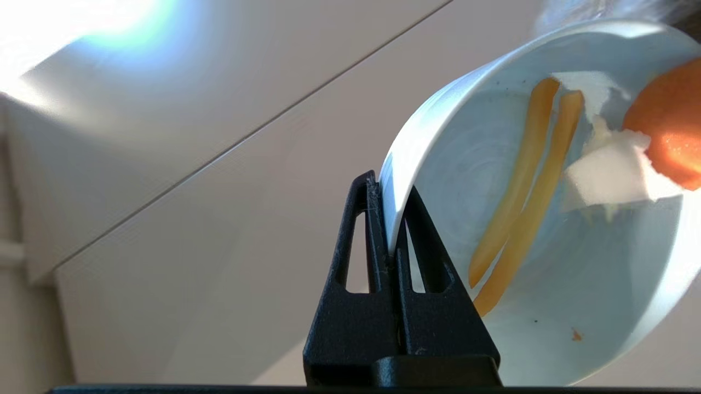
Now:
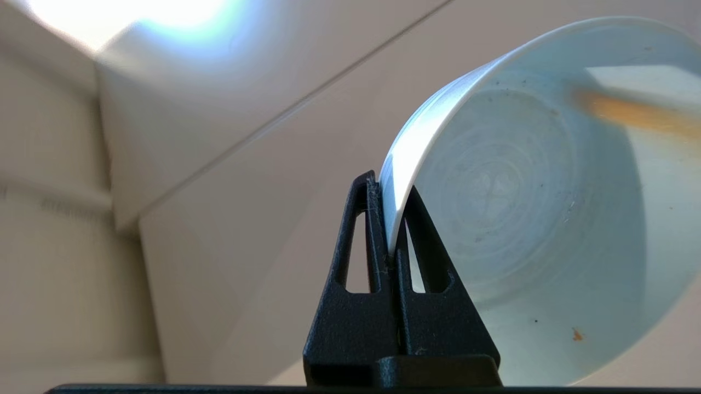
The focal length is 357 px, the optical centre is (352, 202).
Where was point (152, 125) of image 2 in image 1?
[70, 171]
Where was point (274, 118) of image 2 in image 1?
[196, 167]
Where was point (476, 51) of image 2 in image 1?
[377, 111]
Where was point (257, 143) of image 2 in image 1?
[179, 191]
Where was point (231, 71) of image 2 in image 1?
[154, 118]
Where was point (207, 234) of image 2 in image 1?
[129, 284]
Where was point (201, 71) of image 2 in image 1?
[122, 116]
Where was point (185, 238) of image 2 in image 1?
[106, 289]
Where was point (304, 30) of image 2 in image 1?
[225, 81]
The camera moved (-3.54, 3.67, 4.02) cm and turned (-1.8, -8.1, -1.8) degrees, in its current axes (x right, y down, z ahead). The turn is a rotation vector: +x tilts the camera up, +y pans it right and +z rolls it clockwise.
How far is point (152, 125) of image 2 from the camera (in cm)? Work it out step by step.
In image 1: (70, 171)
Lens distortion: small
Corrected for the turn = (70, 171) rotated by (1.8, 8.1, 1.8) degrees = (145, 156)
Disparity in y = 156 - 125 = 31 px
Pixels from centre = 156 - 202 = -46 px
Depth = (focal length × move down - pixels from centre × move ahead) / disparity = (357 × 3.67 - (-46) × 4.02) / 31 = (1310.19 - (-184.92)) / 31 = 1495.11 / 31 = 48.2 cm
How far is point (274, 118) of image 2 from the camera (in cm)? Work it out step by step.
In image 1: (196, 167)
Lens distortion: small
Corrected for the turn = (196, 167) rotated by (1.8, 8.1, 1.8) degrees = (254, 154)
Disparity in y = 154 - 118 = 36 px
Pixels from centre = 154 - 202 = -48 px
Depth = (focal length × move down - pixels from centre × move ahead) / disparity = (357 × 3.67 - (-48) × 4.02) / 36 = (1310.19 - (-192.96)) / 36 = 1503.15 / 36 = 41.8 cm
